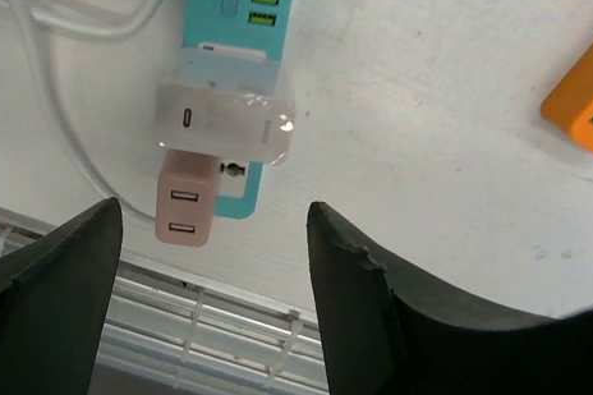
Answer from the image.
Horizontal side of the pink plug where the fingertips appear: right
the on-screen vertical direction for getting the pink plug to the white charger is up
